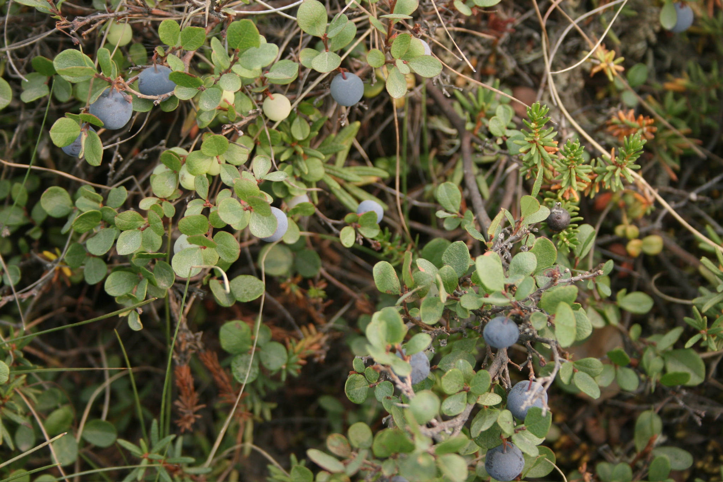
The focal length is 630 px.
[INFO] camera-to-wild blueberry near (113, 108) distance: 14.9 centimeters.
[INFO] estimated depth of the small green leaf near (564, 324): 12.1 centimeters.
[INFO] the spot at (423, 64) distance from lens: 15.2 centimeters.
